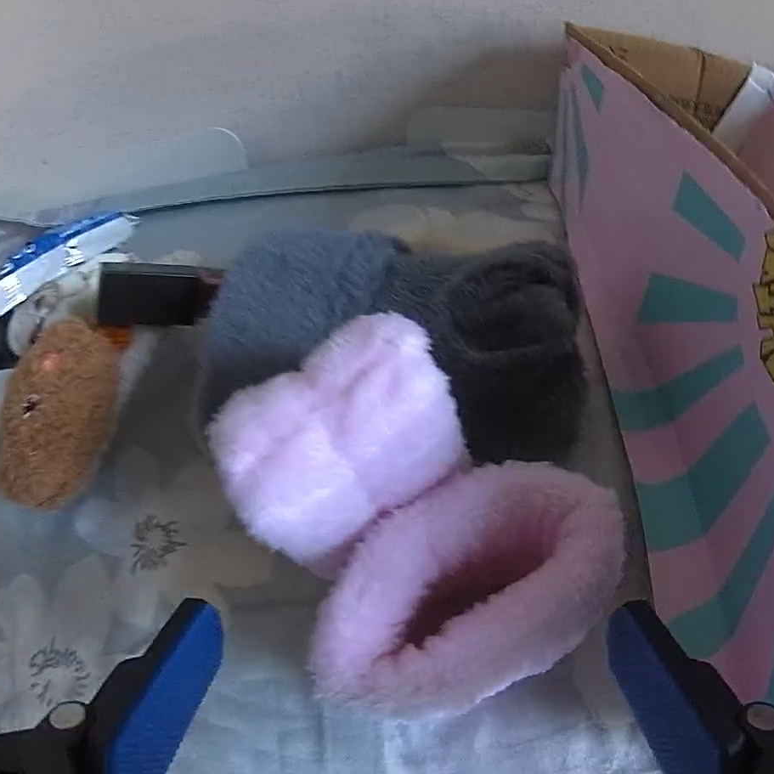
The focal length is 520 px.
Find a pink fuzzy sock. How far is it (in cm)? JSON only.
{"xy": [479, 583], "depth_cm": 11.2}
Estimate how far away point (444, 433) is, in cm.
10.5
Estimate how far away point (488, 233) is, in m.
0.242
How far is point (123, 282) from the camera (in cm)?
15.4
